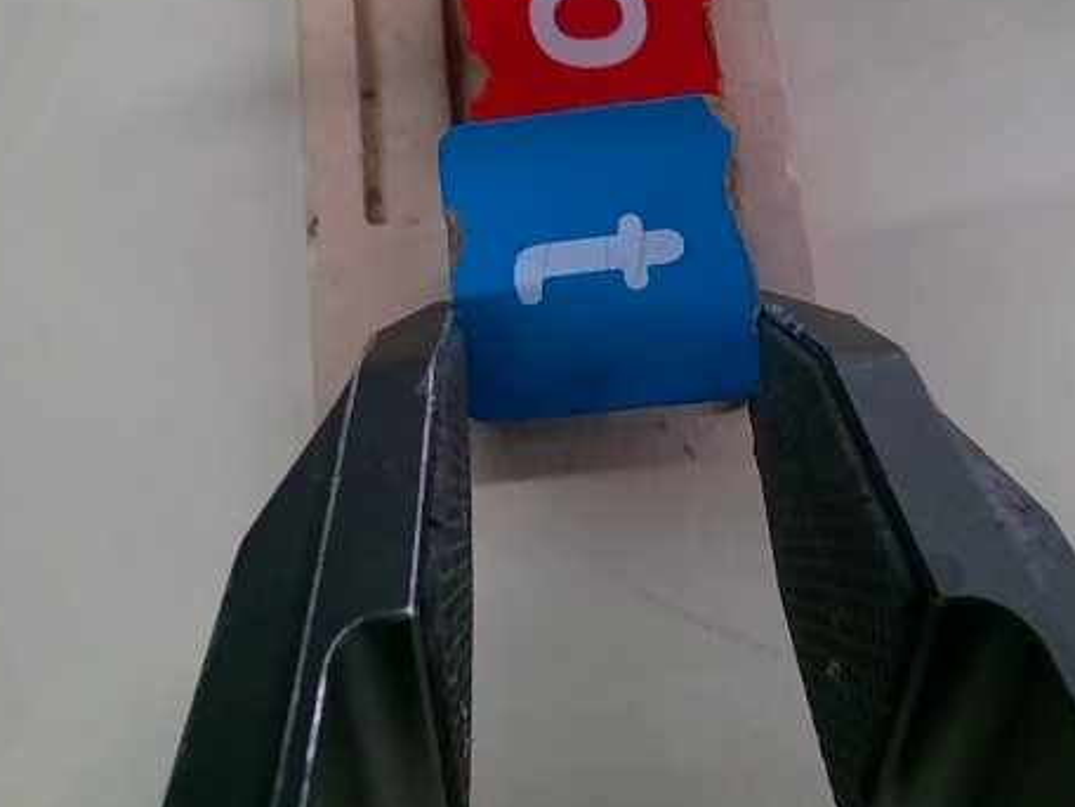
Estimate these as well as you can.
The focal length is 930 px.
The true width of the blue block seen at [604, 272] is 3.0 centimetres.
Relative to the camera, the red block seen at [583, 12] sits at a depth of 11.3 centimetres.
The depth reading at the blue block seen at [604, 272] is 9.5 centimetres.
